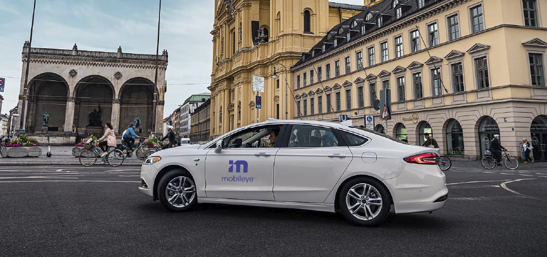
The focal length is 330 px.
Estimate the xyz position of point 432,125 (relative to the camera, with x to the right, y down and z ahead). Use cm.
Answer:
(1197, -19, 2498)

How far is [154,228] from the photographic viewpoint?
166 inches

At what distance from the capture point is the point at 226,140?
535 centimetres

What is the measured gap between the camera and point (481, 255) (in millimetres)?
3300

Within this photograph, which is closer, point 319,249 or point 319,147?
point 319,249

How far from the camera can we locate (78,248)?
11.1ft

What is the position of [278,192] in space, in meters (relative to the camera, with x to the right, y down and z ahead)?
(0.08, 0.92, 4.80)

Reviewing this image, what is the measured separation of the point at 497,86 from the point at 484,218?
63.8 feet

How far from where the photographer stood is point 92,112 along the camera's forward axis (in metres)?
56.7

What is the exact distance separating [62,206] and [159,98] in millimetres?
54415

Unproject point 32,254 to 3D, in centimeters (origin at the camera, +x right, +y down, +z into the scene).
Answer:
(-229, 120, 315)

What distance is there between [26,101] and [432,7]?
5978 centimetres

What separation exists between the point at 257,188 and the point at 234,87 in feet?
185

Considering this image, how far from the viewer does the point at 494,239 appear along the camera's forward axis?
386cm

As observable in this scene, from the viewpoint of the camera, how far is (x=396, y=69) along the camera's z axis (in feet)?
92.2

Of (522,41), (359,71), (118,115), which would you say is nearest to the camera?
(522,41)

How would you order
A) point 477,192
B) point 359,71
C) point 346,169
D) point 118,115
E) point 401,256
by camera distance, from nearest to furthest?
point 401,256 < point 346,169 < point 477,192 < point 359,71 < point 118,115

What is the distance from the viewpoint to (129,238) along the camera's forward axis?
3735 millimetres

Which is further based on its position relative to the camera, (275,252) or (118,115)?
(118,115)

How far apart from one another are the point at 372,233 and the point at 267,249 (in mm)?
1433

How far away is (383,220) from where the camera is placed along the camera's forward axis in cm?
434

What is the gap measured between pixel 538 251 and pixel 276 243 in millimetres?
2698

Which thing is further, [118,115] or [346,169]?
[118,115]
